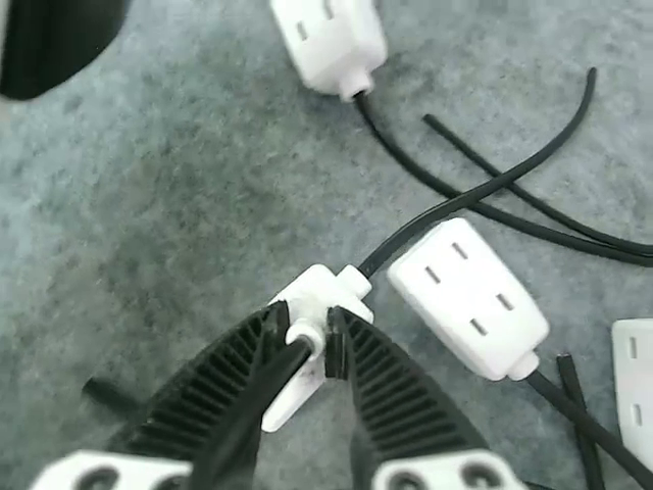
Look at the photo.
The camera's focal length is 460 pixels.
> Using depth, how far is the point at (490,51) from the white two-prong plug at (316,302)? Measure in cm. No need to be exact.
Approximately 12 cm.
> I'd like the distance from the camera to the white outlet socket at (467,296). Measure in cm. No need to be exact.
Approximately 15 cm.
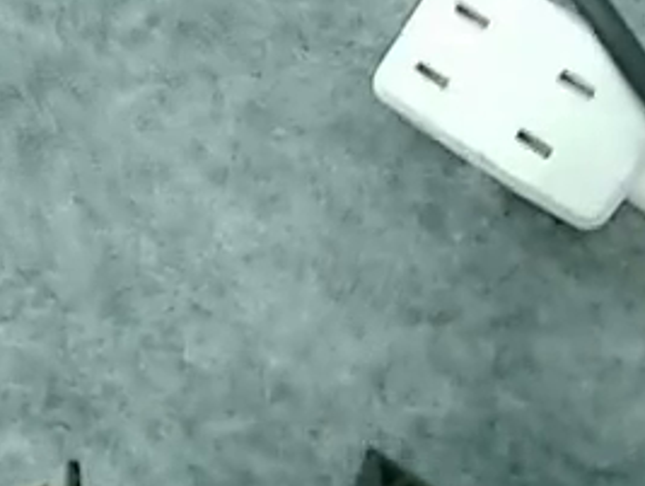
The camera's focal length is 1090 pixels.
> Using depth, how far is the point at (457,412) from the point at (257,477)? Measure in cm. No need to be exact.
Approximately 4 cm.
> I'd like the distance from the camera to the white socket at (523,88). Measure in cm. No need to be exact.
Approximately 20 cm.
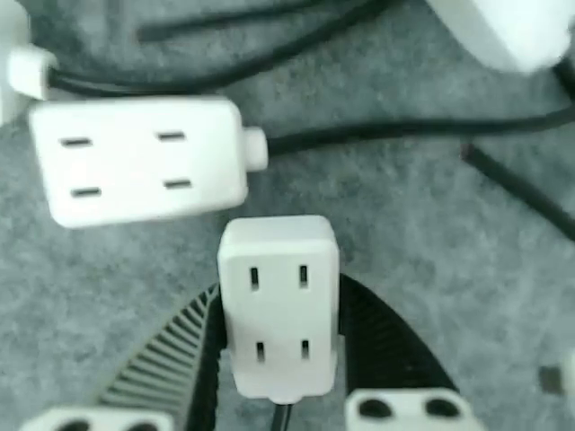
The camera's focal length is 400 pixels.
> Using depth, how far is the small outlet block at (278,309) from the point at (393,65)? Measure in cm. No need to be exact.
Approximately 8 cm.
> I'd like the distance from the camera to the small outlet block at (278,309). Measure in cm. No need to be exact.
Approximately 10 cm.
